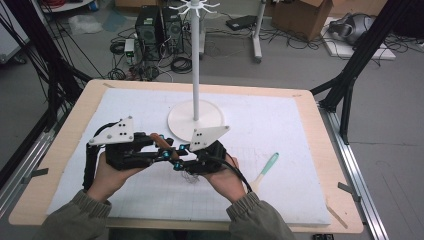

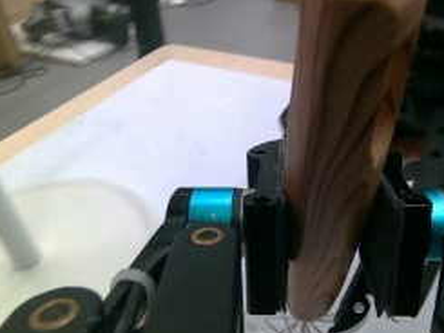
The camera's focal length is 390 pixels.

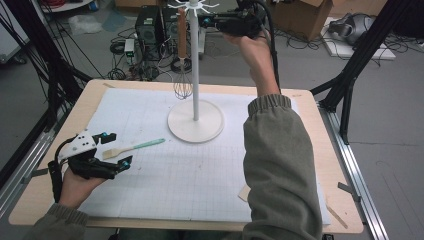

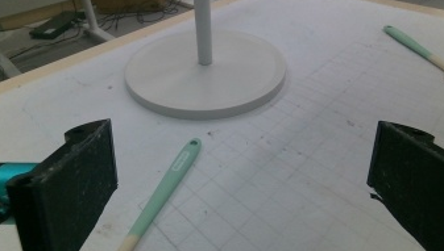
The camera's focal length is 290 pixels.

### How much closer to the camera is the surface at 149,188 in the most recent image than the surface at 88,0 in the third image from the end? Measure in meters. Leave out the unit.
2.05

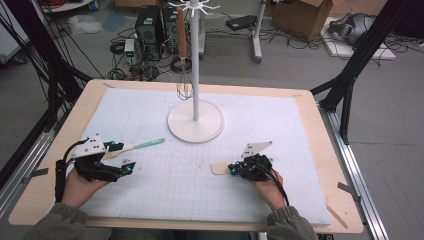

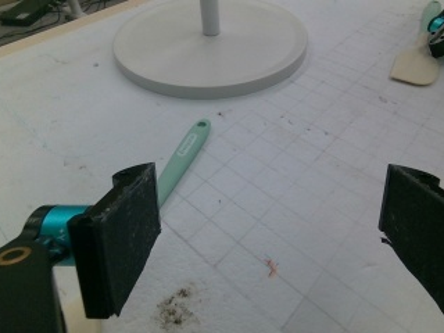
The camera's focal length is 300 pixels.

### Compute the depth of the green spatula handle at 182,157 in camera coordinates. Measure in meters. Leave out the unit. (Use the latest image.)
0.22

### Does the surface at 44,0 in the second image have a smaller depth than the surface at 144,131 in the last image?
No

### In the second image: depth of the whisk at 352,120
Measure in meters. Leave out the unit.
0.06

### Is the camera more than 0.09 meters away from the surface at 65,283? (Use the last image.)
Yes

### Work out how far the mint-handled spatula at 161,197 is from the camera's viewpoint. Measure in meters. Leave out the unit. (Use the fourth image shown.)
0.23

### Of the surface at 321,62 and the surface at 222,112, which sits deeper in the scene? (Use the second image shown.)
surface at 222,112

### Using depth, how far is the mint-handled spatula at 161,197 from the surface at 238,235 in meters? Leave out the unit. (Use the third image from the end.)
0.07

